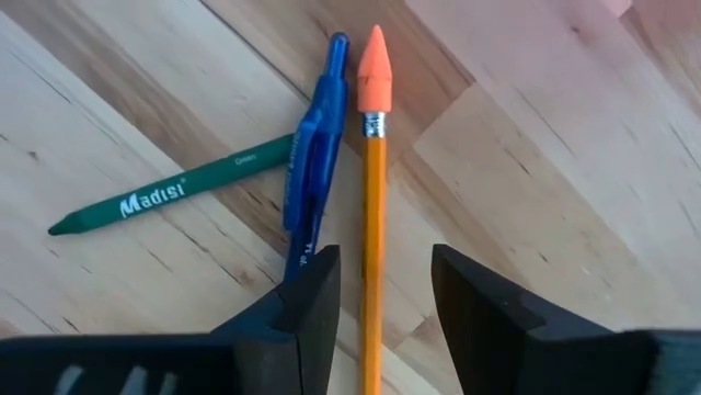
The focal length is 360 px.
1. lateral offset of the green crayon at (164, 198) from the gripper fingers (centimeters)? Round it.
Left by 7cm.
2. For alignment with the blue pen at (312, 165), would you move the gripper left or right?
Left.
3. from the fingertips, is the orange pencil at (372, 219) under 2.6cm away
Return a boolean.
True
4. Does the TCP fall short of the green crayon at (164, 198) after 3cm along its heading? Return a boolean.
False
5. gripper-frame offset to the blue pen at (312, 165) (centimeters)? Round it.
Left by 2cm / up by 3cm / forward by 1cm.
